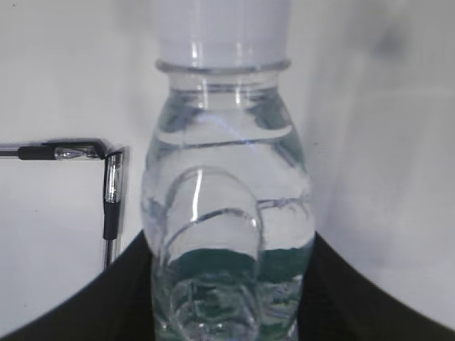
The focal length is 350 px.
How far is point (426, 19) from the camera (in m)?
0.192
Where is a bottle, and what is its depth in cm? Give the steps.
Location: (225, 122)
Edge pixels: (144, 170), (305, 170)
Apparent size = 305 - 144 = 161 px
Physical size ≈ 11.8 cm
Distance from the camera = focal length × physical size / apparent size = 350 × 11.8 / 161 = 25.7 cm
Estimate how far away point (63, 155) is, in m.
0.269
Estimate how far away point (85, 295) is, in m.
0.074
